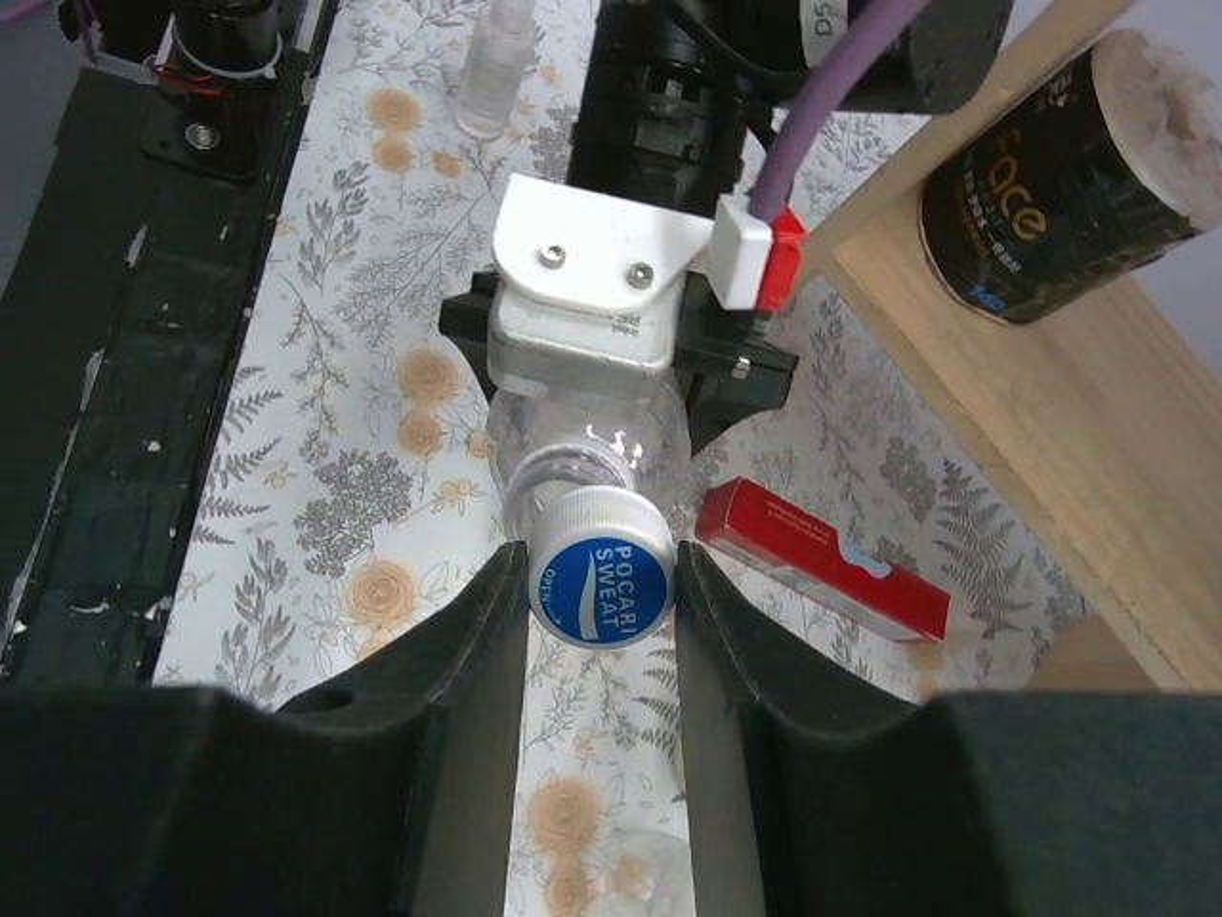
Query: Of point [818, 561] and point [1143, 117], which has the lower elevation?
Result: point [818, 561]
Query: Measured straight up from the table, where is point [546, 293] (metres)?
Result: 0.332 meters
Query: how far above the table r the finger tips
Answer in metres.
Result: 0.332 meters
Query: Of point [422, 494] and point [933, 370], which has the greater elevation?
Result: point [933, 370]
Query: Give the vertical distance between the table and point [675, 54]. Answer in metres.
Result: 0.324 meters
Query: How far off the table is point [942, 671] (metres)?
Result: 0.000 meters
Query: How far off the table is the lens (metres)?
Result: 0.470 meters
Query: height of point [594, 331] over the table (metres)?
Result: 0.331 meters
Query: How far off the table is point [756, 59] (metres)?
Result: 0.337 meters
